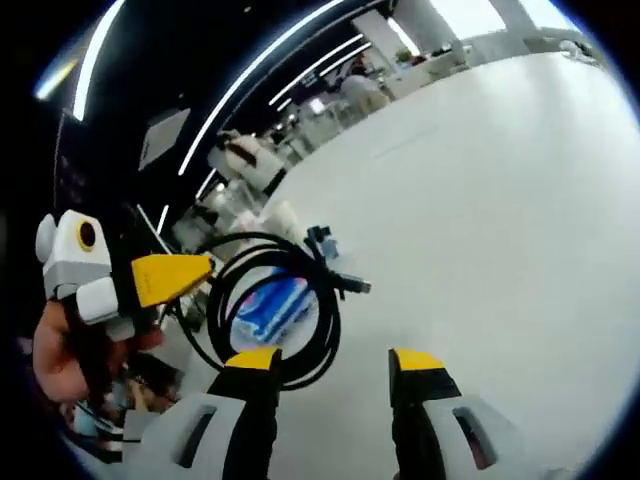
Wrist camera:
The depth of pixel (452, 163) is 244 mm.
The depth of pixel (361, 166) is 450 mm.
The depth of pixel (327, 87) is 2526 mm.
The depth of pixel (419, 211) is 234 mm.
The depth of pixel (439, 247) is 183 mm.
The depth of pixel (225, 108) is 3341 mm.
